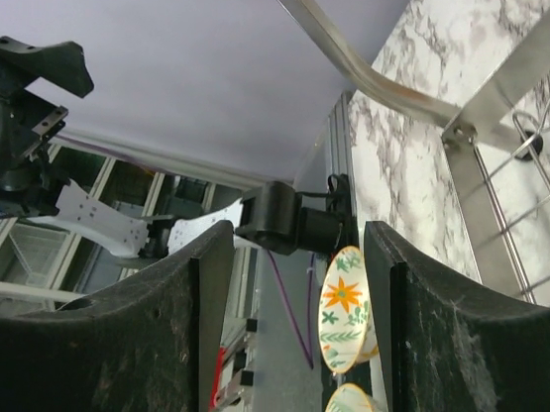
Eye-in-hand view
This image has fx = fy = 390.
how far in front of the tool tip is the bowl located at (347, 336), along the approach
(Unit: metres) Approximately 0.056 m
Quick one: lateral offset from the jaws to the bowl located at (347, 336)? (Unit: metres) Right: 0.041 m
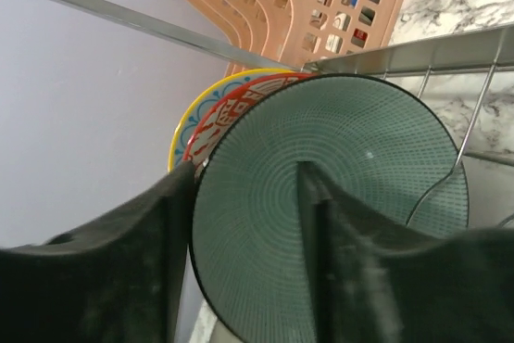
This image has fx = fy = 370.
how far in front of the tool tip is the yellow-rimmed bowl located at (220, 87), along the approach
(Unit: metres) Approximately 0.081 m
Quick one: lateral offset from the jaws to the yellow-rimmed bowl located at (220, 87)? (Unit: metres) Left: 0.018 m
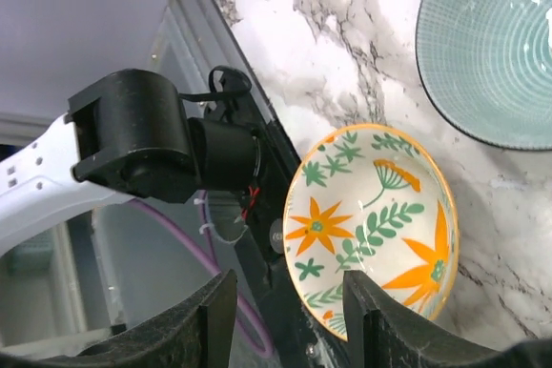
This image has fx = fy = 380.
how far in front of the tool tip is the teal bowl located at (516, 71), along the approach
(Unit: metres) Approximately 0.091 m
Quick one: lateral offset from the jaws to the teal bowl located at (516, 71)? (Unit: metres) Right: 0.109 m
